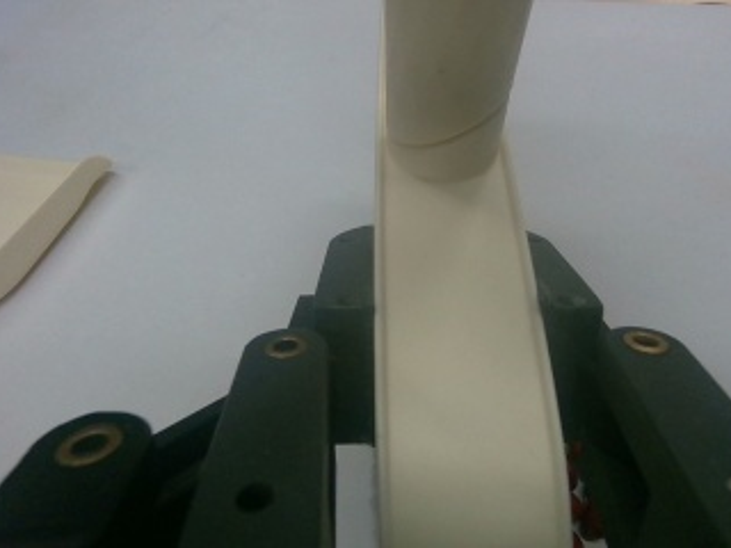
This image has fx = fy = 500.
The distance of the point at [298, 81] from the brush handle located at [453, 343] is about 24cm.
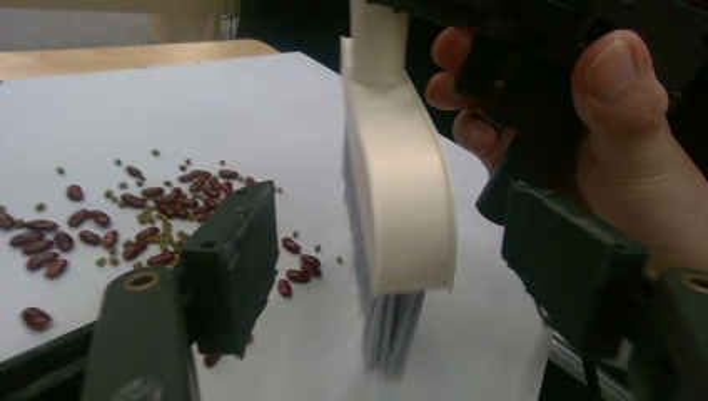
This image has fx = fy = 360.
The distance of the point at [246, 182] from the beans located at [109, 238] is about 11cm.
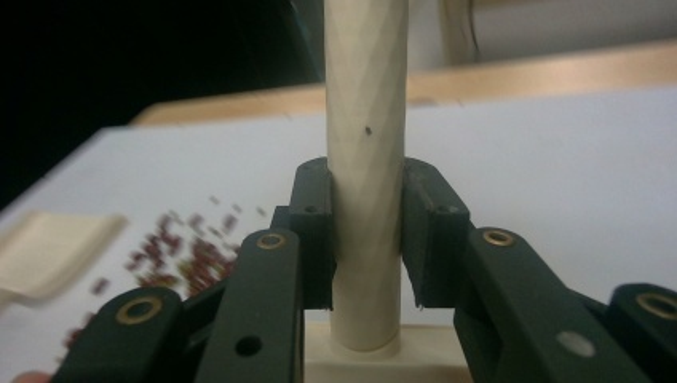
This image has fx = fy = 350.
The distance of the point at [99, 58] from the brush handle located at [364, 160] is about 125cm.
